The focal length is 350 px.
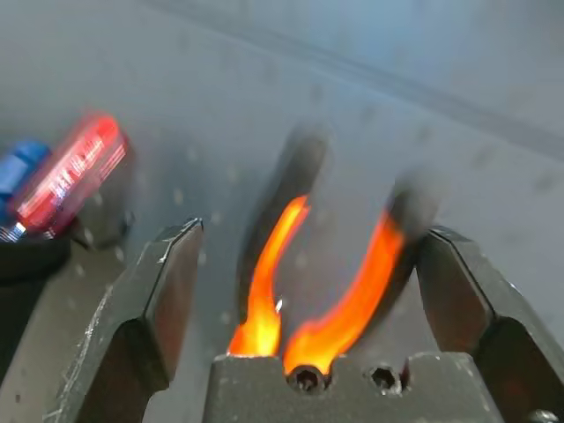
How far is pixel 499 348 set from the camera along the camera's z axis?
0.078 metres

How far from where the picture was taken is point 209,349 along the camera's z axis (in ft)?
0.652

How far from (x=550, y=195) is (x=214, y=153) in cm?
15.2

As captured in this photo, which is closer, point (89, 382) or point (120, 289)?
point (89, 382)

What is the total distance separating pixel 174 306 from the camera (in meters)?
0.092

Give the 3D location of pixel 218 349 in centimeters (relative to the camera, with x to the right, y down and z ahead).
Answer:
(-3.4, 7.9, 19.7)

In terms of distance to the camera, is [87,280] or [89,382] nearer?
[89,382]

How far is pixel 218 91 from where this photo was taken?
181 mm

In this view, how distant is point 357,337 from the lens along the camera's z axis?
12.4 centimetres

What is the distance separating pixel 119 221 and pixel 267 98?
0.115m

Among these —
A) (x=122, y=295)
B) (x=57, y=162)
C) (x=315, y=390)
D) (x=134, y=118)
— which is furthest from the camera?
(x=134, y=118)

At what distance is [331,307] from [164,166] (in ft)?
0.388

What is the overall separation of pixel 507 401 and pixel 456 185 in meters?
0.095

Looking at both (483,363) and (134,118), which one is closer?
(483,363)

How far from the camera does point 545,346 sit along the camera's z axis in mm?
69

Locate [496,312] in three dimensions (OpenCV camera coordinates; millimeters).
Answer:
(48, 23, 76)

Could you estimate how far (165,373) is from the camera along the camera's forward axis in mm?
83

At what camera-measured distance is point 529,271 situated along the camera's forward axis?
0.146 metres

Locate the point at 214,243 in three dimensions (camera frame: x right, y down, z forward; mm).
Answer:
(-35, 19, 191)

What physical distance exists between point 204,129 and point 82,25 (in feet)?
0.335

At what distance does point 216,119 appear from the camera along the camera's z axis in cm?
18.3

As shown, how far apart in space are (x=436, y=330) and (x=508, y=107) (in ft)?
0.325

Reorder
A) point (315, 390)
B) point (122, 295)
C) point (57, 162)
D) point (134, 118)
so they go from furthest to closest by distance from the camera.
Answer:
point (134, 118), point (57, 162), point (122, 295), point (315, 390)
